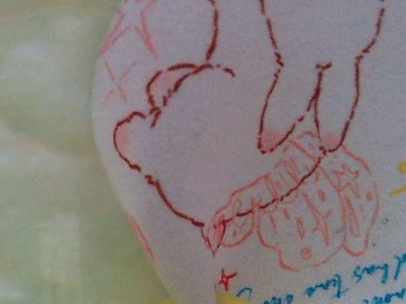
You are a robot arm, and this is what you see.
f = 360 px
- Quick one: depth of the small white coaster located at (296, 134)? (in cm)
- ~8.2 centimeters
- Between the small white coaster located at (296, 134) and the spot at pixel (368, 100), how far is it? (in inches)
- ~0.7 inches
